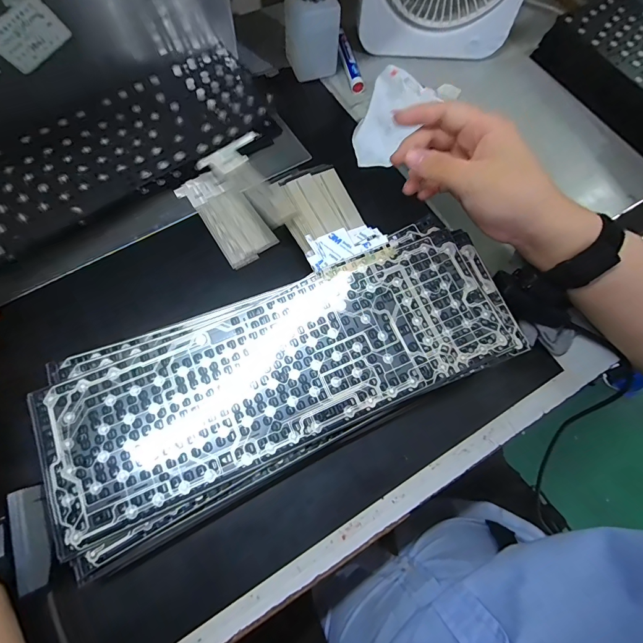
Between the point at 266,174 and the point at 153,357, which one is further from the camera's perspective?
the point at 266,174

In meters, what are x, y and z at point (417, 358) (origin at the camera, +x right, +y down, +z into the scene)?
(0.080, 0.030, 0.297)

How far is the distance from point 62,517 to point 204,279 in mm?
218

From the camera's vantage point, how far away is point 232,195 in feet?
1.261

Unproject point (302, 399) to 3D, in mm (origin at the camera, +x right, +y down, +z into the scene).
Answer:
(-15, 62, 285)

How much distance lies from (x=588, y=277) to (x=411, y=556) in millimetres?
330

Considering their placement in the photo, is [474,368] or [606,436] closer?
[474,368]

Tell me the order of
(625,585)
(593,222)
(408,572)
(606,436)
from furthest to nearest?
(606,436) > (408,572) > (593,222) > (625,585)

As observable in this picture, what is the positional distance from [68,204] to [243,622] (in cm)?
37.8

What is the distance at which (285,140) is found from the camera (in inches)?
16.51

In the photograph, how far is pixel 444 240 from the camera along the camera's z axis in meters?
0.326

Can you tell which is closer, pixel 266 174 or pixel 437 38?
pixel 266 174

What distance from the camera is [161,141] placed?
364 mm

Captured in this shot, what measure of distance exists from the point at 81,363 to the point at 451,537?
0.415 metres

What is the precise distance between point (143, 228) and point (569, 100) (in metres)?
0.555

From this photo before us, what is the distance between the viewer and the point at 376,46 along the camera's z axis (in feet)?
1.524

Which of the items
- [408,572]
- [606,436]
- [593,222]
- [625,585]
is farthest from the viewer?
[606,436]

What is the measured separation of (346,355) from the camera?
296mm

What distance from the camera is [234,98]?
0.397 meters

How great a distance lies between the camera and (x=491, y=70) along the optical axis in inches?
19.34

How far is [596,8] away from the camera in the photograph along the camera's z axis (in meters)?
0.461

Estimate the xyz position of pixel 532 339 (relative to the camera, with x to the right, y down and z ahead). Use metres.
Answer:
(0.204, 0.018, 0.348)

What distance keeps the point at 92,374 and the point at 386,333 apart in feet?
0.786
